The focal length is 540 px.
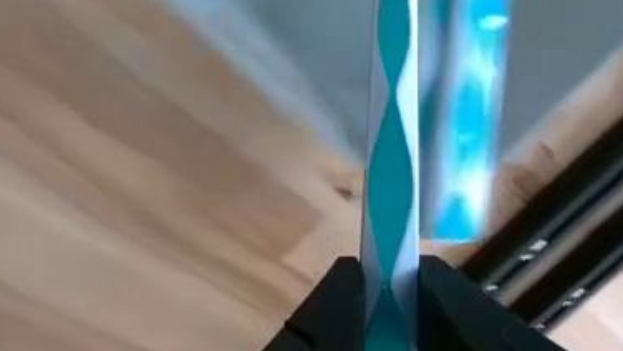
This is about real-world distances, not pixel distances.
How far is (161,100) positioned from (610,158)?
0.765 feet

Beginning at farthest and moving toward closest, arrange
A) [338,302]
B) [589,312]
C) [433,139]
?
1. [589,312]
2. [433,139]
3. [338,302]

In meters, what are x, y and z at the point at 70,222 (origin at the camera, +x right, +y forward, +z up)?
(-0.105, 0.238, -0.021)

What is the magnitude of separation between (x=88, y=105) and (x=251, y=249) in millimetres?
100

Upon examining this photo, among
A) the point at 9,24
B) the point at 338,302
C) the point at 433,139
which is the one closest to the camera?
the point at 338,302

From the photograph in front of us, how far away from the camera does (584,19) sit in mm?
246

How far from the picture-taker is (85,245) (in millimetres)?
245

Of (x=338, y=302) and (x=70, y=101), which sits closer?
(x=338, y=302)

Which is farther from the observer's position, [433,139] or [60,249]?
[60,249]

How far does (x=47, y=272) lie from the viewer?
0.25 m

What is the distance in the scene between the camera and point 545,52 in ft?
0.82

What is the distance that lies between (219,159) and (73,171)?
6.0 centimetres

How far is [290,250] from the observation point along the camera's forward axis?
27.3cm

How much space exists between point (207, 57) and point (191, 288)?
117 millimetres

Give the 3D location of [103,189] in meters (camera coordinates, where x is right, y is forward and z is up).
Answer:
(-0.089, 0.235, -0.006)

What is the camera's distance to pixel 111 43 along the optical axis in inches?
8.21

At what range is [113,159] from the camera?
0.23 meters

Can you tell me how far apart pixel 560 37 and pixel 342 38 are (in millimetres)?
106

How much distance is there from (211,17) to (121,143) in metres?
0.06

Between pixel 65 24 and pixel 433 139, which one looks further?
pixel 65 24

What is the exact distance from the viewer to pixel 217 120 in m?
0.23

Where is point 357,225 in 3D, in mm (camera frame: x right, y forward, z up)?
(24, 274, -26)

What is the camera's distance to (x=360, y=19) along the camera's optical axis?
225mm
